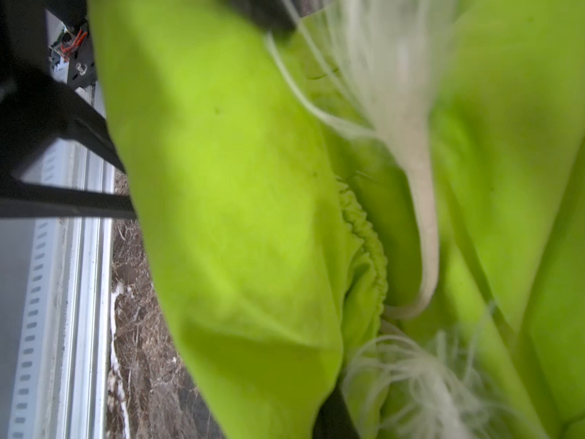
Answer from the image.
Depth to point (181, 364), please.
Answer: ~17 centimeters
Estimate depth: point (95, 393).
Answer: ~20 centimeters
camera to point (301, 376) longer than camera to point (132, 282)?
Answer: No
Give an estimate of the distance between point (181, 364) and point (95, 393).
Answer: ~10 centimeters
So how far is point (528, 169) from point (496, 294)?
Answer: ~5 centimeters
